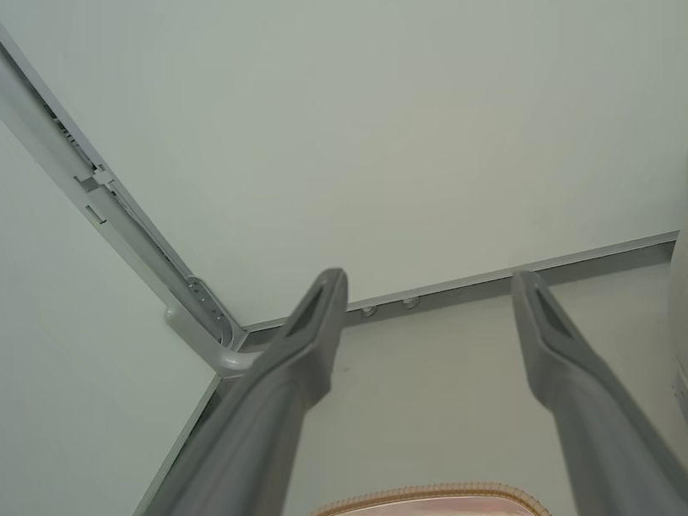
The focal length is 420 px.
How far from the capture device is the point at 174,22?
581 millimetres

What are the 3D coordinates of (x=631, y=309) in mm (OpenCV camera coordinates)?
(448, 82, 579)

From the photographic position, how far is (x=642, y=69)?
0.46m

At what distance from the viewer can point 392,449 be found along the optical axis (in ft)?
1.99

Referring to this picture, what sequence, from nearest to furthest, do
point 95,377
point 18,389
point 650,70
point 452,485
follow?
point 452,485 < point 650,70 < point 18,389 < point 95,377

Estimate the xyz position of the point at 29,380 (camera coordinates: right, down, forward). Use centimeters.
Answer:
(-38.8, 15.2, 57.3)

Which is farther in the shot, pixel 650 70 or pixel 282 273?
pixel 282 273

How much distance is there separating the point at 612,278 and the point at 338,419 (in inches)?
20.73

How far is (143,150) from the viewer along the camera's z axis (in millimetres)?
720

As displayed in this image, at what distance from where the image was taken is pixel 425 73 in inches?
21.27

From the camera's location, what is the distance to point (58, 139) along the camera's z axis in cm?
68.2

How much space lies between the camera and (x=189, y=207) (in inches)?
30.28

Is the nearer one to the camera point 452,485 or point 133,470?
point 452,485

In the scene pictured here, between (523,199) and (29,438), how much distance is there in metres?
0.73

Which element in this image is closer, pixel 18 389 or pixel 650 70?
pixel 650 70

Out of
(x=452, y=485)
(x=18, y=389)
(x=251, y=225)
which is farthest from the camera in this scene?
(x=251, y=225)

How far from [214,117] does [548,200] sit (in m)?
0.53

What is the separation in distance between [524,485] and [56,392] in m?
0.61

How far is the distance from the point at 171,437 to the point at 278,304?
0.936 ft

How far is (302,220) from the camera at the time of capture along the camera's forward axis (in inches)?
28.79

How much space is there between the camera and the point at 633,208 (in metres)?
0.57

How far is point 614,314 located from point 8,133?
909 millimetres

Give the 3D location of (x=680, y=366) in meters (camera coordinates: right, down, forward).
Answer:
(0.356, 0.117, 0.382)
